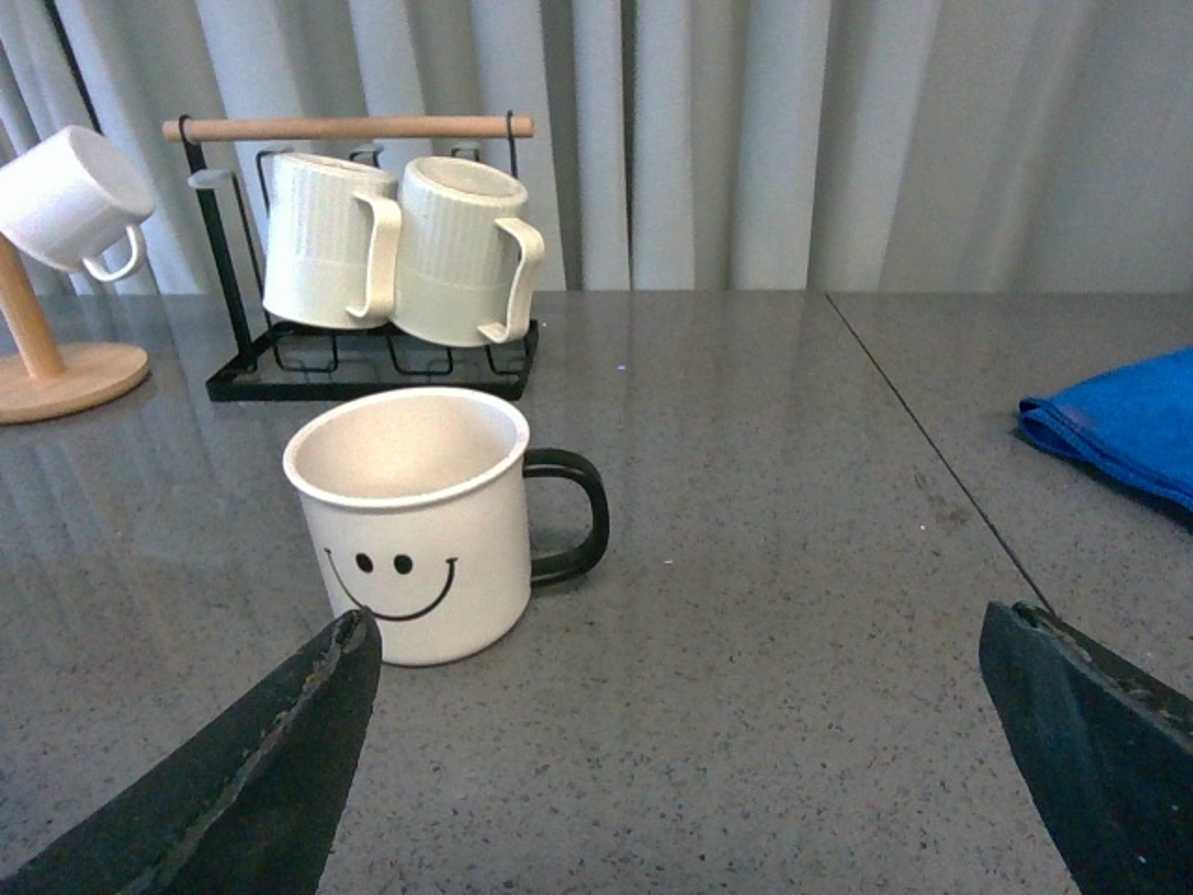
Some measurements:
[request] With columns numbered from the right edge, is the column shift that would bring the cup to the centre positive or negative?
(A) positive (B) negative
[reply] (B)
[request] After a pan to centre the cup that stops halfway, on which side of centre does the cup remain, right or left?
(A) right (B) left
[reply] (B)
